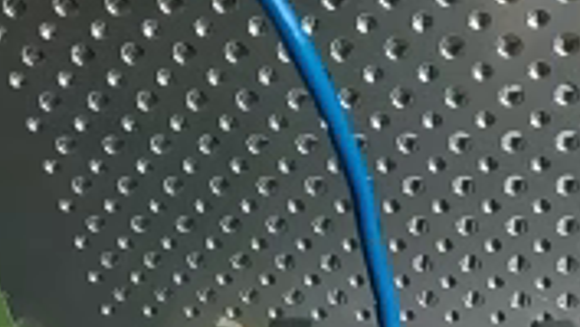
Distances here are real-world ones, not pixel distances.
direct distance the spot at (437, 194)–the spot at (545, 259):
54mm
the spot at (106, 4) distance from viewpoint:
374mm
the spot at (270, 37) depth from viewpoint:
365mm
